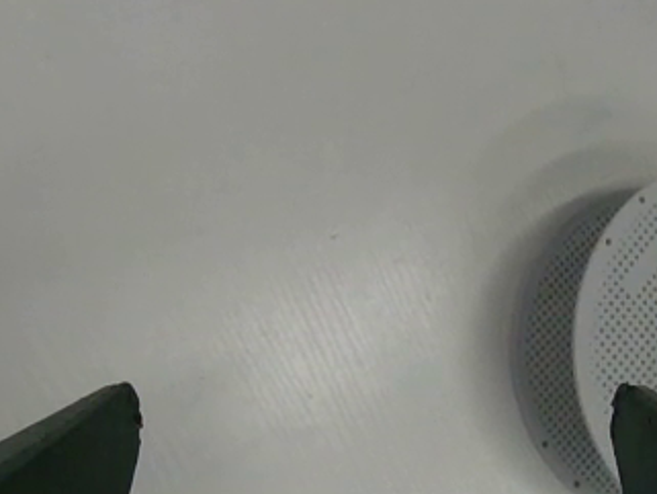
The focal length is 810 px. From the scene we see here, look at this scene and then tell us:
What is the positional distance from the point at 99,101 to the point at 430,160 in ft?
0.562

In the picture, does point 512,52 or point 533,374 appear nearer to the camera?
point 533,374

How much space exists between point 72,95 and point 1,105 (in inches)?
1.27

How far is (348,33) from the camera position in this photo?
437 millimetres

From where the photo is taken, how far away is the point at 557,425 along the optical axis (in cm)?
40.8

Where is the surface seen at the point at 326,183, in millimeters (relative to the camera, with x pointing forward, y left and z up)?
(421, 1, 32)

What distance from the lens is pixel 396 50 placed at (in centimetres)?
44.2

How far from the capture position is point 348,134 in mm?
428

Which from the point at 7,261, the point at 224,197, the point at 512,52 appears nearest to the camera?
the point at 7,261

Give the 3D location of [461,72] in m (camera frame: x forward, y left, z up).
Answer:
(0.450, -0.074, 0.096)

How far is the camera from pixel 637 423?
13.1 cm

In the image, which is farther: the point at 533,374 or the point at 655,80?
the point at 655,80

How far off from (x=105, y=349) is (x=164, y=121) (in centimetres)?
11.4

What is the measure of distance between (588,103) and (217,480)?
29.6 cm

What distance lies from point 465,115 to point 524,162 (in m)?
0.043

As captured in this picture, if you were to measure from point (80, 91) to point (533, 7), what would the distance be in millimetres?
255

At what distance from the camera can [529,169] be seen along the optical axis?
0.452m

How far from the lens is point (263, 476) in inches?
15.42

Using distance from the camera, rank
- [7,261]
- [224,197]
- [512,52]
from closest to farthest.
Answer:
[7,261] → [224,197] → [512,52]

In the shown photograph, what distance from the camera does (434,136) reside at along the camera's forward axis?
0.440 meters

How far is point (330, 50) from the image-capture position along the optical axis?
1.419 ft

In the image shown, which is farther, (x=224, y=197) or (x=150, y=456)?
(x=224, y=197)

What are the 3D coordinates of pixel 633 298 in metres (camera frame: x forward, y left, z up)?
(0.384, -0.150, -0.025)
